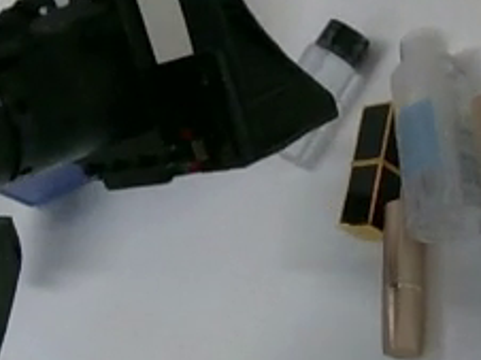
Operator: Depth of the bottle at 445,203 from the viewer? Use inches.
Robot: The bottle at 445,203 sits about 15.7 inches away.
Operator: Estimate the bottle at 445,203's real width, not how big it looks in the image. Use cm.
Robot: Just about 3.5 centimetres.
